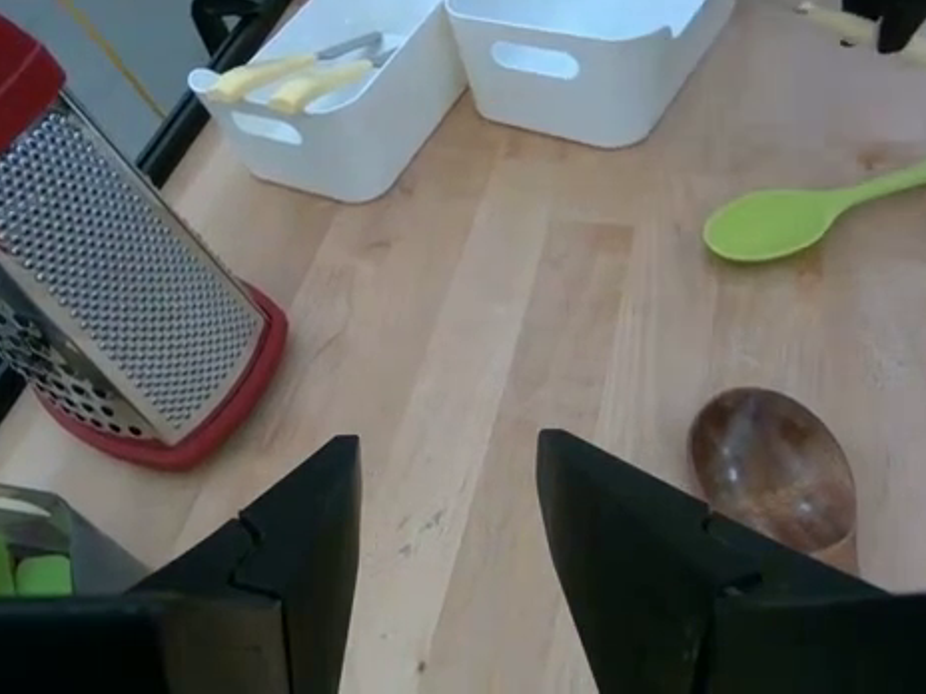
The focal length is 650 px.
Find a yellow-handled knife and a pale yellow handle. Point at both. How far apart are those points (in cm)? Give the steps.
Yellow-handled knife: pixel (322, 82), depth ≈ 38.2 cm
Pale yellow handle: pixel (250, 76), depth ≈ 39.2 cm
Gap in the image plane ≈ 4.5 cm
Depth gap = 39.2 − 38.2 = 1.0 cm
Distance = √(gap in the image plane² + depth gap²) = √(4.5² + 1.0²) = 4.6 cm
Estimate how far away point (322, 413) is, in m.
0.35
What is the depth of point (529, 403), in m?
0.32
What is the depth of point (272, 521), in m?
0.07
